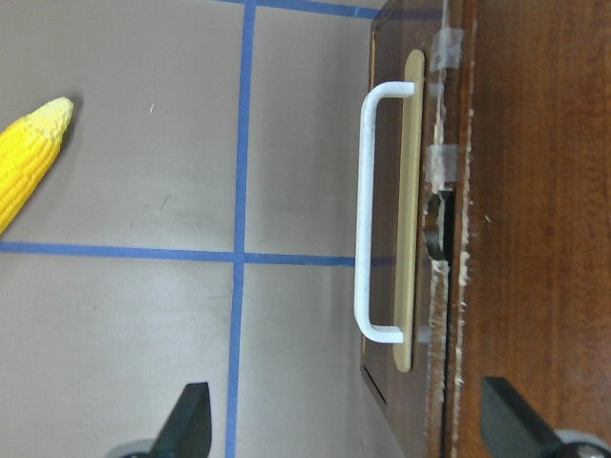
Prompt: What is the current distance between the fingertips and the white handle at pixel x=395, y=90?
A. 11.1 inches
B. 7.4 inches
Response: B

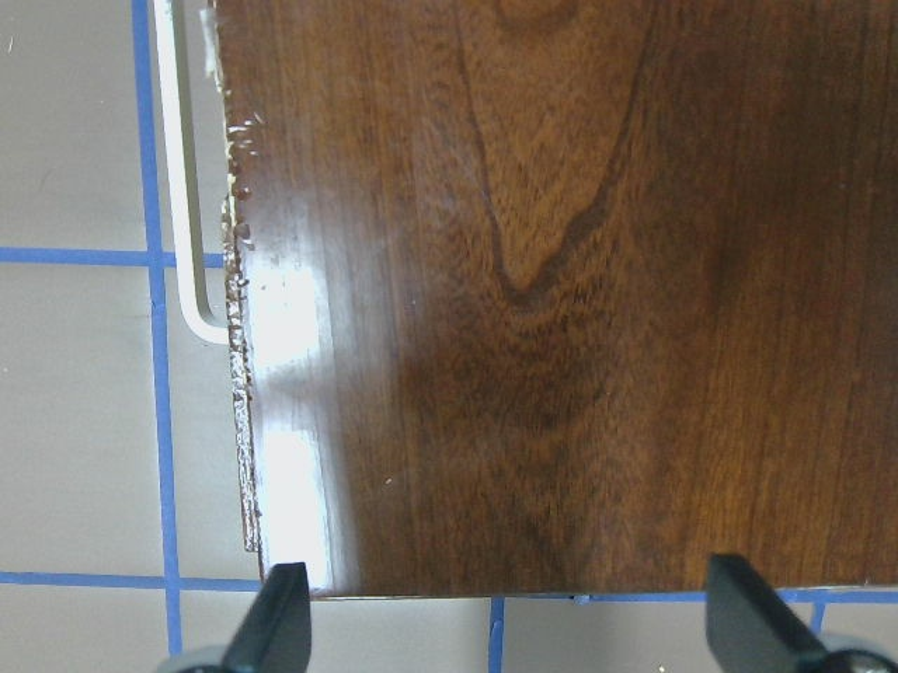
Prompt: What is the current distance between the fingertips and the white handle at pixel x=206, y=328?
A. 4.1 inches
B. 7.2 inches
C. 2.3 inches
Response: B

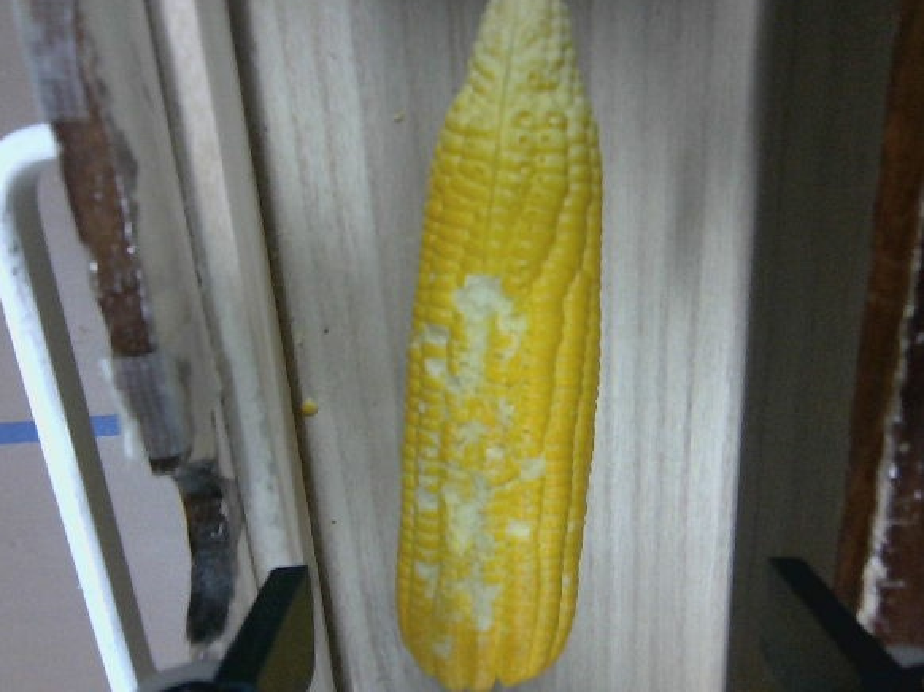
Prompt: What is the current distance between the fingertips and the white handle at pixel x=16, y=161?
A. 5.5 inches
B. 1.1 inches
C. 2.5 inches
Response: A

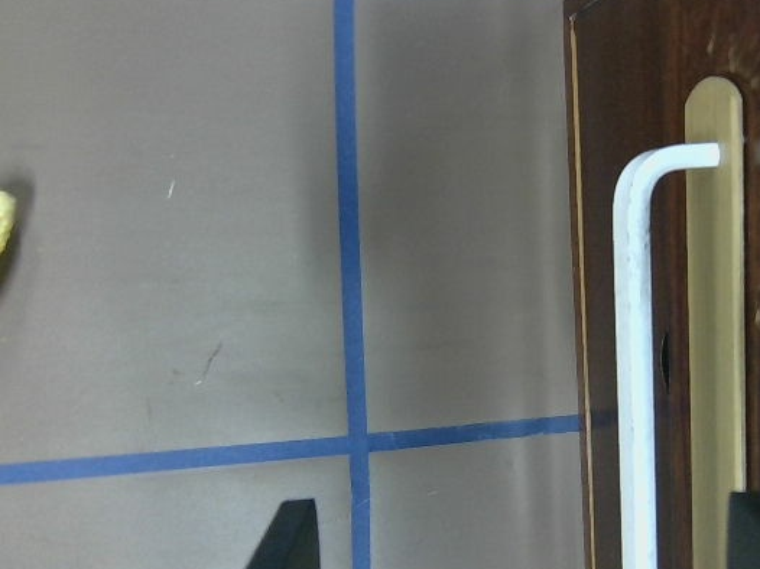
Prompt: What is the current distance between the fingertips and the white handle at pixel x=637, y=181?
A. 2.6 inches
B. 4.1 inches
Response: B

